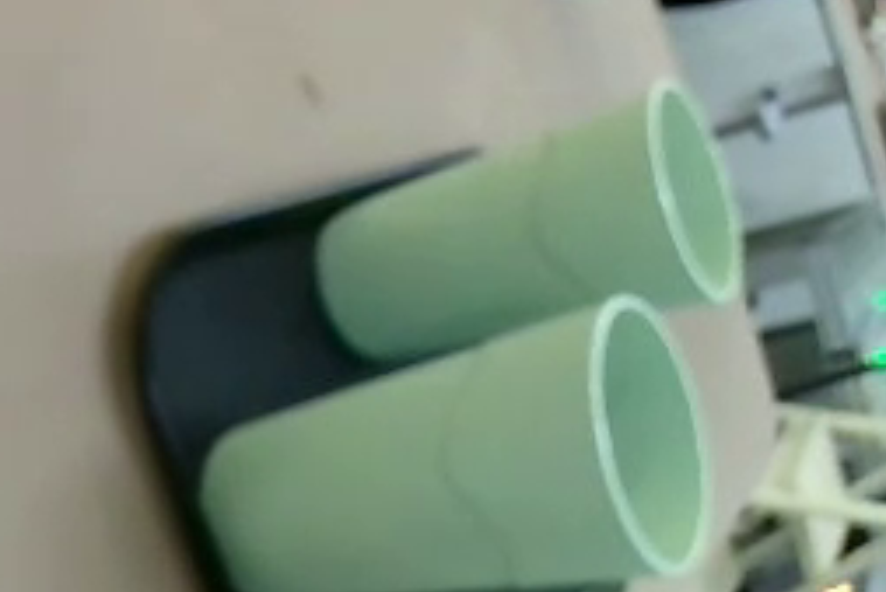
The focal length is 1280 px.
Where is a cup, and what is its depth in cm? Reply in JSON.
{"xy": [541, 457], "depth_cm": 36.6}
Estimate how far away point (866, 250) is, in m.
2.685
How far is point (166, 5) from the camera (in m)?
0.476
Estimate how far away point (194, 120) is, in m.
0.481
